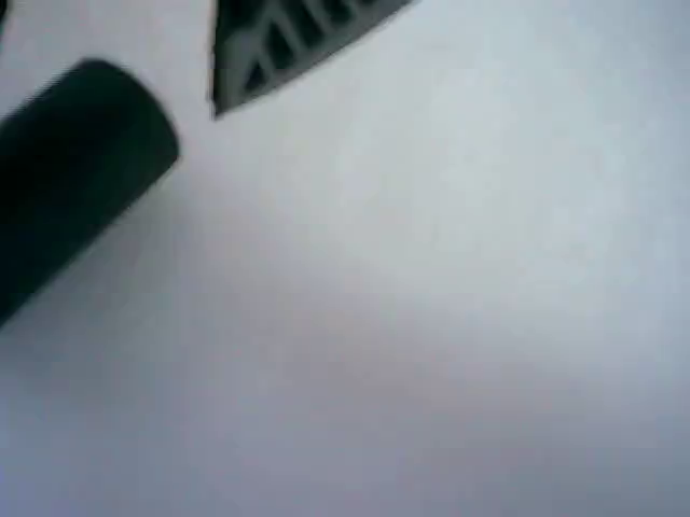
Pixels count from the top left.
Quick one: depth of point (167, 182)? 6.6 inches
